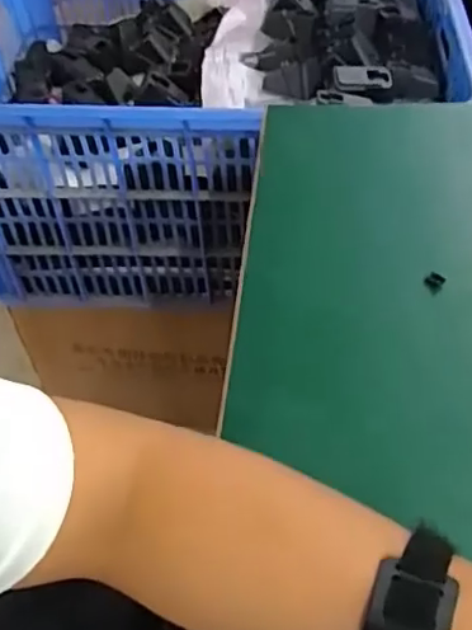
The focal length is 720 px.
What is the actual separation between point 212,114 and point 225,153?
71mm

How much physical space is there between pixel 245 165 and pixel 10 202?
10.82 inches

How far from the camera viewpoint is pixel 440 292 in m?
0.497

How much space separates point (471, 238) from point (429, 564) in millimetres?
272

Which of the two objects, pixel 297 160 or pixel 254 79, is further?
pixel 254 79

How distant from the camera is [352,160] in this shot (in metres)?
0.578

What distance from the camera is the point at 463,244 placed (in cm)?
51.8

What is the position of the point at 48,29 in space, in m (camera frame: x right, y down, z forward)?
(-0.270, -0.412, 1.043)

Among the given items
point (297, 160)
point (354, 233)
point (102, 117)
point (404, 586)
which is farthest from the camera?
point (102, 117)

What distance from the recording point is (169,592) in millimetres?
342

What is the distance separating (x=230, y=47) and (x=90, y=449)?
674mm

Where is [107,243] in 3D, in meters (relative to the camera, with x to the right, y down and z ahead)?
(-0.151, -0.085, 0.851)

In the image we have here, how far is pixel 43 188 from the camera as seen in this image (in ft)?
2.616

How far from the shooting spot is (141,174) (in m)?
0.776

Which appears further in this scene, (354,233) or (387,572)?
(354,233)

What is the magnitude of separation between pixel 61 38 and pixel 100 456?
0.872 meters

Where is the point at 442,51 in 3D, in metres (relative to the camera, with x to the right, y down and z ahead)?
(0.238, -0.304, 0.819)

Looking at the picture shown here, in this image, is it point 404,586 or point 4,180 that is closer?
point 404,586

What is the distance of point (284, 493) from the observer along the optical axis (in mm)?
340

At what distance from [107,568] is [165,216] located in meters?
0.526

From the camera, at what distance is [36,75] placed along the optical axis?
923 mm

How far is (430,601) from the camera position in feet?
1.010

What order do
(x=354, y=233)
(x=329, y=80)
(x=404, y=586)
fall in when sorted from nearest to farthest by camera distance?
(x=404, y=586), (x=354, y=233), (x=329, y=80)
